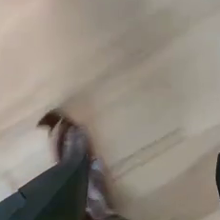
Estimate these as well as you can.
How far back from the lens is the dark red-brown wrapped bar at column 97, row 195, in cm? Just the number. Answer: 20.6
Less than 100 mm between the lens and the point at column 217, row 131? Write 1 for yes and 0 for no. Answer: 0
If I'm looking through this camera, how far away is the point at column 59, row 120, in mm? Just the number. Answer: 225
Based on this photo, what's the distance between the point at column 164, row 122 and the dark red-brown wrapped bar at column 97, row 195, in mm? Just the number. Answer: 68
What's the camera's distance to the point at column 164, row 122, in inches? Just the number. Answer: 8.5
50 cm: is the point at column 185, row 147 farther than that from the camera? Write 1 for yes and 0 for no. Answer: 0
